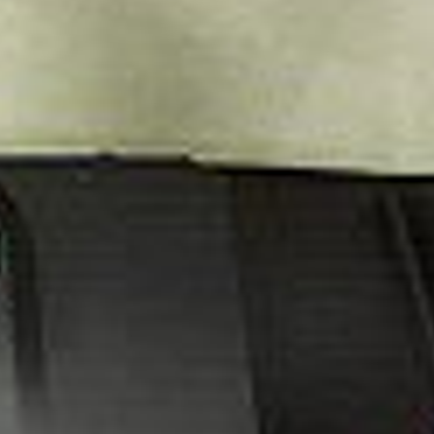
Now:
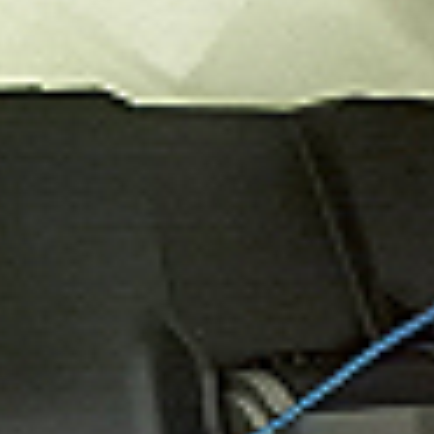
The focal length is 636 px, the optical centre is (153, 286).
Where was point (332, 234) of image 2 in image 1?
[433, 346]
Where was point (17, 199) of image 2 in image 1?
[78, 319]
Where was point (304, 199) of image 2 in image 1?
[403, 298]
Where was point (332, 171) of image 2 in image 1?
out of view
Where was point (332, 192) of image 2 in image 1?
out of view
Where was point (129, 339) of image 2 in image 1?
out of view
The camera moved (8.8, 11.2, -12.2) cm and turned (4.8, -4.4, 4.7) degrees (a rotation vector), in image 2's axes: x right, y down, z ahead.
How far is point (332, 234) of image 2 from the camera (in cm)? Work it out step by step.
Same point in image 1: (433, 346)
Lens distortion: small
With the camera's turn undone = (433, 346) rotated by (-4.8, 4.4, -4.7) degrees = (503, 377)
Disparity in x = 503 - 332 = 171 px
Pixels from centre = 503 - 153 = 350 px
Depth = (focal length × move right - pixels from centre × move ahead) / disparity = (636 × 8.8 - 350 × (-12.2)) / 171 = (5596.8 - (-4270)) / 171 = 9866.8 / 171 = 57.7 cm
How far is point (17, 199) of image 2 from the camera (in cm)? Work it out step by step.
Same point in image 1: (78, 319)
Lens distortion: small
With the camera's turn undone = (78, 319) rotated by (-4.8, 4.4, -4.7) degrees = (132, 376)
Disparity in y = 376 - 199 = 177 px
Pixels from centre = 376 - 286 = 90 px
Depth = (focal length × move down - pixels from centre × move ahead) / disparity = (636 × 11.2 - 90 × (-12.2)) / 177 = (7123.2 - (-1098)) / 177 = 8221.2 / 177 = 46.4 cm
